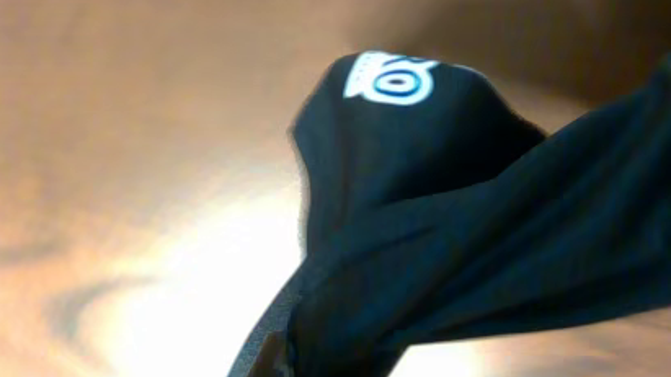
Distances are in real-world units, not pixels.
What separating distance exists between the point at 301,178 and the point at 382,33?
0.078 meters

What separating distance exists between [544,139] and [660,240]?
5.8 cm

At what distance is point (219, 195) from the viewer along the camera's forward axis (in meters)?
0.267

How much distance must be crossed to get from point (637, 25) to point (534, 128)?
2.30 inches

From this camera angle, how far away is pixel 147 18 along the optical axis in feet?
0.876

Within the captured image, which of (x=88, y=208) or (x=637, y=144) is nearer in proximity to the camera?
(x=637, y=144)

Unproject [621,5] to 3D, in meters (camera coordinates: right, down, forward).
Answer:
(0.119, -0.077, 0.228)

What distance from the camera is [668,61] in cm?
22.6

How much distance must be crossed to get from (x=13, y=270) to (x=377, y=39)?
0.792ft

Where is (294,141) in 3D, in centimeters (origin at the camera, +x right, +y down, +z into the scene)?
(-2.0, -2.3, 25.7)

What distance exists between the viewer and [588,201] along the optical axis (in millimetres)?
208

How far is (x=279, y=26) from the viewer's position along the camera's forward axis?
255 mm

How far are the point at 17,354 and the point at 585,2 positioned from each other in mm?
348

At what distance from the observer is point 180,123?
26.8 centimetres

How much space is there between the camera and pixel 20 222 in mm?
291

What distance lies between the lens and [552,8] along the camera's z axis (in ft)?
0.763

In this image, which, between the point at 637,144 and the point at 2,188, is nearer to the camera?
the point at 637,144

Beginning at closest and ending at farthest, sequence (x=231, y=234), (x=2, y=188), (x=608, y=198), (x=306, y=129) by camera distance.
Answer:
(x=608, y=198) → (x=306, y=129) → (x=231, y=234) → (x=2, y=188)

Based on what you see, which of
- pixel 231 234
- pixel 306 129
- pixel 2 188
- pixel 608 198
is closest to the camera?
pixel 608 198

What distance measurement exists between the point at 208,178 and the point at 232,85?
0.160ft

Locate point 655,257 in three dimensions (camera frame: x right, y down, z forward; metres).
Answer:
(0.124, 0.027, 0.215)

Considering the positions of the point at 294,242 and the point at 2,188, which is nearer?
the point at 294,242

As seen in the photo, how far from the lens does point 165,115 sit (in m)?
0.269
